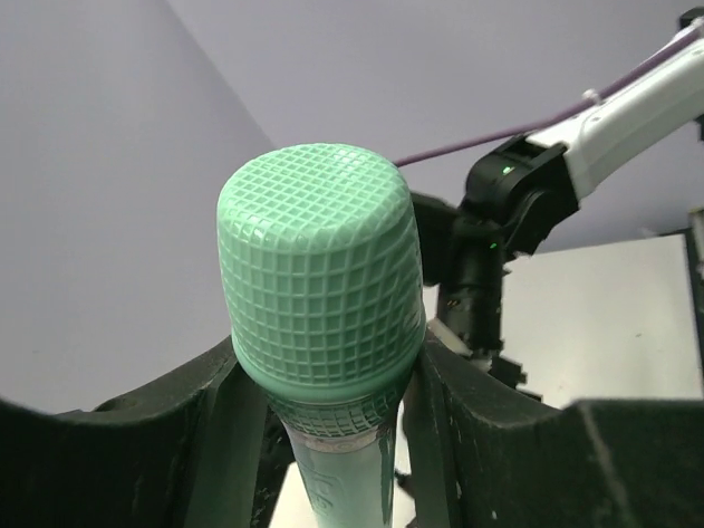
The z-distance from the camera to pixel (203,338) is 825 mm.
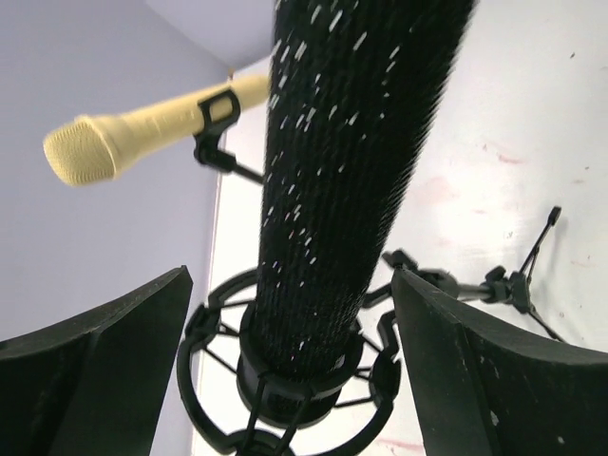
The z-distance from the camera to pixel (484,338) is 80 mm.
